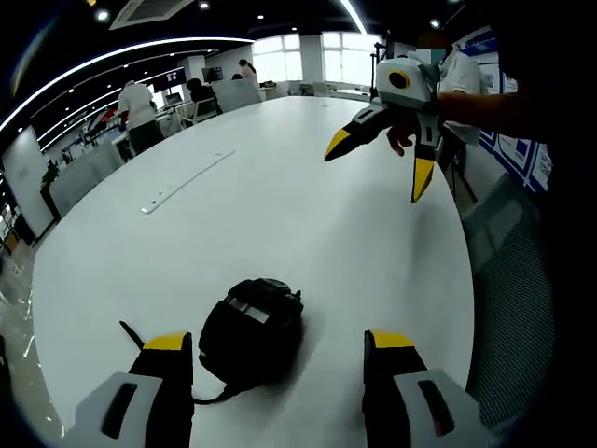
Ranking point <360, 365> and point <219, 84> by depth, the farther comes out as point <219, 84>.
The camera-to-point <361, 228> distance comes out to 268 millimetres.
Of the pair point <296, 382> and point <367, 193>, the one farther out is point <367, 193>.
